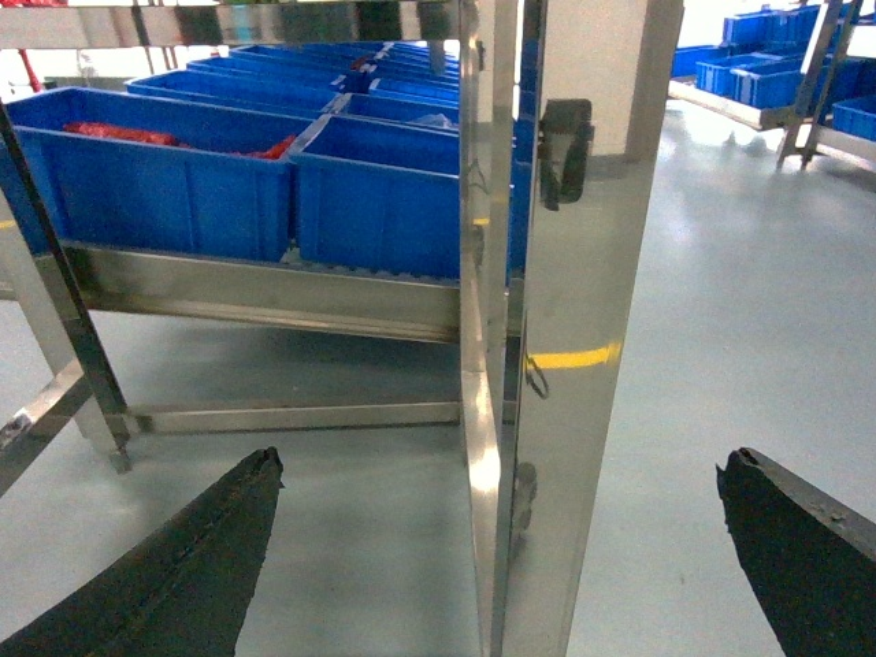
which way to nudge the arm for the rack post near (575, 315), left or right right
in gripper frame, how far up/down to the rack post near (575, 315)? Shift 0.020 m down.
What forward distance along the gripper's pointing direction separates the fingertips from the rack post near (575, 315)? 0.099 m in the pointing direction.
